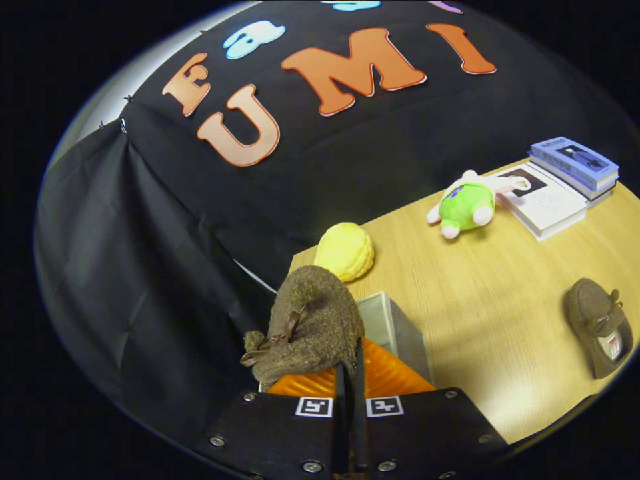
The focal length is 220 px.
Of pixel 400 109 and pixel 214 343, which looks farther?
pixel 214 343

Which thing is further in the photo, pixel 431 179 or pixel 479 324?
pixel 431 179

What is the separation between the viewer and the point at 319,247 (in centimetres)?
53.2

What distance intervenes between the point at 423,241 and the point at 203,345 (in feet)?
2.735

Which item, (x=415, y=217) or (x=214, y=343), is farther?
(x=214, y=343)

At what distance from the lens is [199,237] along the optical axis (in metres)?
0.822

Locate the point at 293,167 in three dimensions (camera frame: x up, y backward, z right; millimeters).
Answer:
(276, -692, -94)

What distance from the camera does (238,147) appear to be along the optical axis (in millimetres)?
673

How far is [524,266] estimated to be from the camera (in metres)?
0.255

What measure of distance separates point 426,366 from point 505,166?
2.258 ft

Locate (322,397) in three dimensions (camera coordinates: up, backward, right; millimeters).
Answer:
(-82, -75, -2)

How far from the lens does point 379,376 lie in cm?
8.7

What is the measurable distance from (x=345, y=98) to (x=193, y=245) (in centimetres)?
80.3

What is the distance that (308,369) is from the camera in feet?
0.317

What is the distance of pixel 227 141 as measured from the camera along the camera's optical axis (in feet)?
2.162

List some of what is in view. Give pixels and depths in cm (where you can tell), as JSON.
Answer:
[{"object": "yellow plush", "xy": [345, 251], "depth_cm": 48.0}, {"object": "wooden table", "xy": [491, 321], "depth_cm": 24.3}, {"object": "storage box", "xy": [397, 330], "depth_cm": 19.5}, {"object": "fuzzy brown shoe", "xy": [311, 323]}]

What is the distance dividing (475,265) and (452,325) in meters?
0.142

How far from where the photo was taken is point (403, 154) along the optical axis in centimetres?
58.6
